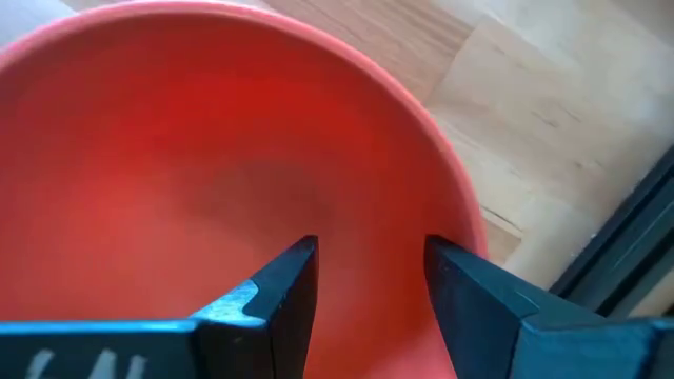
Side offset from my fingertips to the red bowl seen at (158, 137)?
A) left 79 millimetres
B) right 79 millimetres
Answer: A)
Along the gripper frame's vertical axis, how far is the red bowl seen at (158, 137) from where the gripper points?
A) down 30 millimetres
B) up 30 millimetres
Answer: B)
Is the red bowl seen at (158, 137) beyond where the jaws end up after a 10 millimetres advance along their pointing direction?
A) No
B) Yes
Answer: B)
